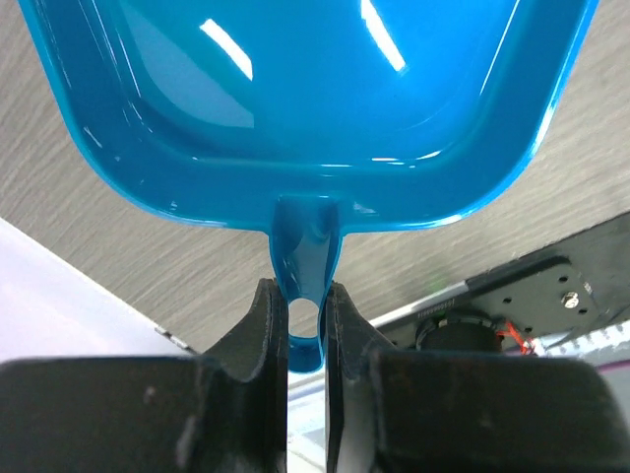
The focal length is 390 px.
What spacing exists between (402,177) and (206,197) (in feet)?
0.18

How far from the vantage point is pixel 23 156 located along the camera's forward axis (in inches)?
10.58

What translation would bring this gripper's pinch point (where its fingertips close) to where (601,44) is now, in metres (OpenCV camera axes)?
(0.144, -0.113, 0.039)

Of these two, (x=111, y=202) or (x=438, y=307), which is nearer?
(x=111, y=202)

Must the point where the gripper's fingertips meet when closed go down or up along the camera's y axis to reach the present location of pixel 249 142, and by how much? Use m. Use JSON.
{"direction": "up", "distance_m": 0.046}

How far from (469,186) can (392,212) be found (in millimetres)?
21

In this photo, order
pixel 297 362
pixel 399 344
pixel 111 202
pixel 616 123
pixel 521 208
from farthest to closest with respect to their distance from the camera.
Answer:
1. pixel 111 202
2. pixel 521 208
3. pixel 616 123
4. pixel 297 362
5. pixel 399 344

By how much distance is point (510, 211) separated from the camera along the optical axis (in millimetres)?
252

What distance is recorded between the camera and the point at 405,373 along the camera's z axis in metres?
0.04

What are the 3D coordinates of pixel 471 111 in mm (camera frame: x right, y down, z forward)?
(43, -35, 106)

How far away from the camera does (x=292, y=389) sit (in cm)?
41.9

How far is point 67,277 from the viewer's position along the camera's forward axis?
0.35 metres

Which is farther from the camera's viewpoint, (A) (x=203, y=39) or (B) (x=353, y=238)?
(B) (x=353, y=238)

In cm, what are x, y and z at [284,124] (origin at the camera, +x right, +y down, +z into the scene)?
(-0.9, -3.2, 11.0)

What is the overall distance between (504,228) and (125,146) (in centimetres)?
23.9

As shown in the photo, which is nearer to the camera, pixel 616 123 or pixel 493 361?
pixel 493 361

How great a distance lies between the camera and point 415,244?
0.914ft

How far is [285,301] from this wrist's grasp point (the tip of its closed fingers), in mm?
34

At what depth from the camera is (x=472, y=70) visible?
0.331 feet

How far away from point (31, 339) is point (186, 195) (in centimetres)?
34.2

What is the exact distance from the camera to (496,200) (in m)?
0.25

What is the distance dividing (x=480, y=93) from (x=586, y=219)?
0.652 ft

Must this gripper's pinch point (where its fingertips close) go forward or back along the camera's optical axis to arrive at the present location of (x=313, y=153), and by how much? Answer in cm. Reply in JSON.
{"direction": "back", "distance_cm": 3.5}

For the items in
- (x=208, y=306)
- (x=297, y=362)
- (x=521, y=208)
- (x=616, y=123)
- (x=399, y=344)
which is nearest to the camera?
(x=399, y=344)

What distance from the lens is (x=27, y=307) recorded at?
1.162 feet

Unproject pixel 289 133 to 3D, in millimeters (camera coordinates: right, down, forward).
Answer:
(-7, -30, 111)

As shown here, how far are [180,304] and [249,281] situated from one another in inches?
3.09
